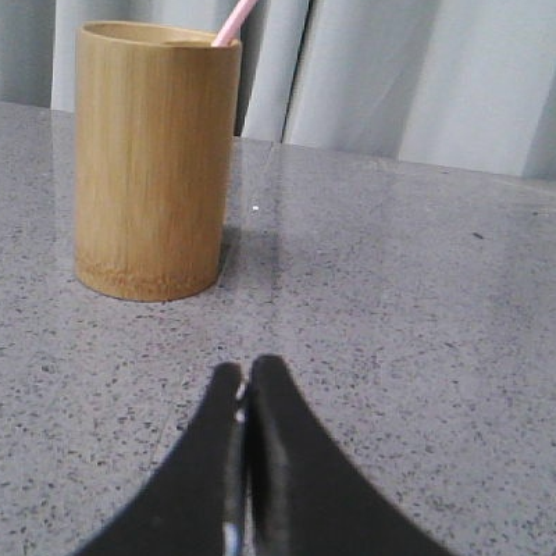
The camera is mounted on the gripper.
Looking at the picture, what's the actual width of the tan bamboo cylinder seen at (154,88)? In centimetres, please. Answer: Roughly 7.6 cm.
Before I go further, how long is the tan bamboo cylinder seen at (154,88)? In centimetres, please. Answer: Looks like 14.9 cm.
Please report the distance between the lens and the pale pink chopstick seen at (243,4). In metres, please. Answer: The depth is 0.348 m.
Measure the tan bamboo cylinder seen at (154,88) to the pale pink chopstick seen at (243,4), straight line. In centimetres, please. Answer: Around 7.8 cm.
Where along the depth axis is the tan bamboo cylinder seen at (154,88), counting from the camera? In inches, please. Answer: 12.0 in from the camera.
